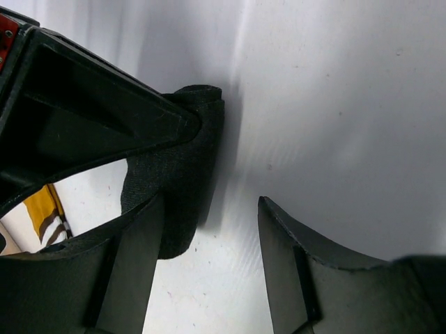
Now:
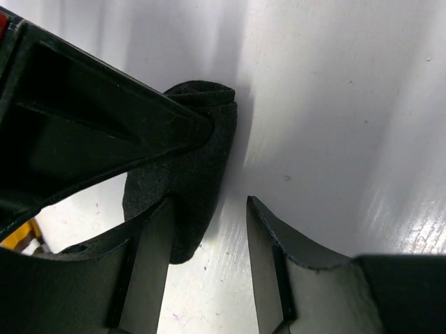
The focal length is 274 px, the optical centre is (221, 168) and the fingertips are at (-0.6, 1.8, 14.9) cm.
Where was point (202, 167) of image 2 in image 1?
[189, 156]
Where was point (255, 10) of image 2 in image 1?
[247, 10]
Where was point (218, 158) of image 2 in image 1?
[205, 149]
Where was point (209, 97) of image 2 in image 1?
[197, 95]
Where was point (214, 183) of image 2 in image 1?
[202, 172]
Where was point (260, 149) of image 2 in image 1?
[250, 142]
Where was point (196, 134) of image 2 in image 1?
[185, 129]
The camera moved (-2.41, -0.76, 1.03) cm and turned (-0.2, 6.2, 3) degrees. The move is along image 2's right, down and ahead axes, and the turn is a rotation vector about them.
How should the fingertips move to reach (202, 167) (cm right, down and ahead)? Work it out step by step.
Match in image 1: (189, 156)
Lens distortion: small
Corrected for the turn = (189, 156) rotated by (0.2, -6.2, -3) degrees = (158, 157)
Disparity in x = 158 - 202 = -44 px
Pixels from centre = 158 - 221 = -63 px
Depth = (focal length * move right - pixels from centre * move ahead) / disparity = (274 * (-2.41) - (-63) * 1.03) / (-44) = (-660.34 - (-64.89)) / (-44) = -595.45 / (-44) = 13.5 cm
Right of the camera = (x - centre x) * depth / focal length = (202 - 221) * 13.5 / 274 = -0.9 cm
Down from the camera = (y - centre y) * depth / focal length = (167 - 168) * 13.5 / 274 = 0.0 cm
From the fingertips = (right, down, depth) - fingertips = (-0.9, 0.0, 13.5) - (-0.6, 1.8, 14.9) = (-0.3, -1.8, -1.4) cm
Between the fingers? no
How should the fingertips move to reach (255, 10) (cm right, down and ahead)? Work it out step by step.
Match in image 1: (247, 10)
Lens distortion: small
Corrected for the turn = (247, 10) rotated by (0.2, -6.2, -3) degrees = (209, 9)
Disparity in x = 209 - 255 = -46 px
Pixels from centre = 209 - 221 = -12 px
Depth = (focal length * move right - pixels from centre * move ahead) / disparity = (274 * (-2.41) - (-12) * 1.03) / (-46) = (-660.34 - (-12.36)) / (-46) = -647.98 / (-46) = 14.1 cm
Right of the camera = (x - centre x) * depth / focal length = (255 - 221) * 14.1 / 274 = 1.7 cm
Down from the camera = (y - centre y) * depth / focal length = (10 - 168) * 14.1 / 274 = -8.1 cm
From the fingertips = (right, down, depth) - fingertips = (1.7, -8.1, 14.1) - (-0.6, 1.8, 14.9) = (2.3, -9.9, -0.8) cm
Between the fingers? no
